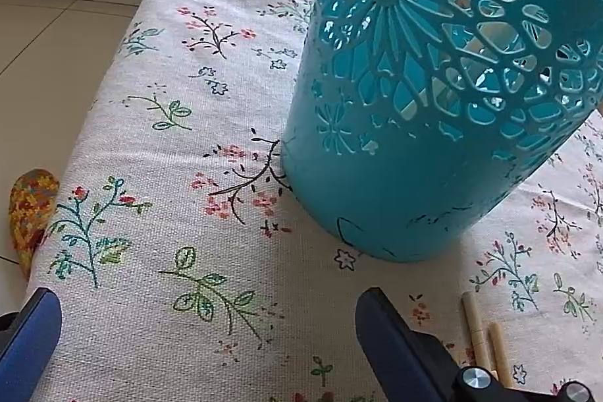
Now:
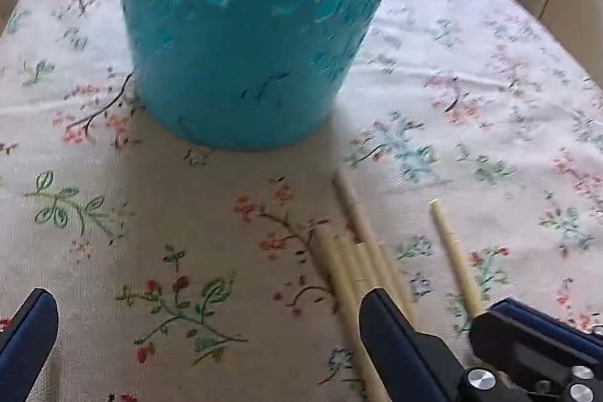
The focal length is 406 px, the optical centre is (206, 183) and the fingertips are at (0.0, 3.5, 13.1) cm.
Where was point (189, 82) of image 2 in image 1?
[372, 192]
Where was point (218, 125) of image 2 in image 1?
[379, 235]
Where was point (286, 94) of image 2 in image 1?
[455, 222]
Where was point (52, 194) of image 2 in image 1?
[195, 278]
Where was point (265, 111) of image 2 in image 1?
[429, 232]
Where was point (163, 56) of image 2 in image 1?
[354, 157]
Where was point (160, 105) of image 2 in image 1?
[321, 198]
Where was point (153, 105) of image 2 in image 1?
[308, 193]
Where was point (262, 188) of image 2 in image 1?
[404, 305]
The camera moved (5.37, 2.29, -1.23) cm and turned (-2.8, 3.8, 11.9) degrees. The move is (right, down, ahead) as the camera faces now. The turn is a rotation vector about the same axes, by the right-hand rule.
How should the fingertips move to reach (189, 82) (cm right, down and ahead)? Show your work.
Same point in image 1: (372, 192)
Lens distortion: small
Corrected for the turn = (372, 192) rotated by (2.8, -3.8, -11.9) degrees = (338, 141)
Parallax in x = 338 - 189 = 149 px
Pixels from centre = 338 - 206 = 132 px
Depth = (focal length · move right - pixels from centre · move ahead) / parallax = (406 · 5.37 - 132 · (-1.23)) / 149 = (2180.22 - (-162.36)) / 149 = 2342.58 / 149 = 15.7 cm
Right of the camera = (x - centre x) · depth / focal length = (189 - 206) · 15.7 / 406 = -0.7 cm
Down from the camera = (y - centre y) · depth / focal length = (82 - 183) · 15.7 / 406 = -3.9 cm
Offset = (right, down, depth) - fingertips = (-0.7, -3.9, 15.7) - (0.0, 3.5, 13.1) = (-0.7, -7.4, 2.6) cm
If I closed now, would that point be between the fingertips? no
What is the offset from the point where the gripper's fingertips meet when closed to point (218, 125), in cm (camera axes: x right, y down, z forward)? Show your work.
Same point in image 1: (379, 235)
Lens distortion: too large to triangulate
Estimated depth ≈ 16.1 cm
Right of the camera = (x - centre x) · depth / focal length = (218 - 206) · 16.1 / 406 = 0.5 cm
Down from the camera = (y - centre y) · depth / focal length = (125 - 183) · 16.1 / 406 = -2.3 cm
Offset = (right, down, depth) - fingertips = (0.5, -2.3, 16.1) - (0.0, 3.5, 13.1) = (0.5, -5.8, 3.0) cm
If I closed now, would that point be between the fingertips? no
